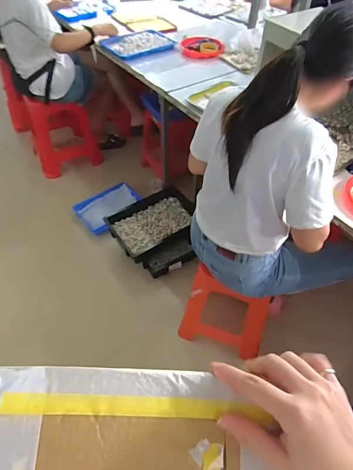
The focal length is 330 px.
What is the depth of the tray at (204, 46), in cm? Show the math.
Endpoints: (179, 47), (224, 47)
Actual size ≈ 21.8 cm
Size in pixels = 224 - 179 = 45 px
Distance from the camera = focal length × actual size / size in pixels = 330 × 21.8 / 45 = 159.9 cm
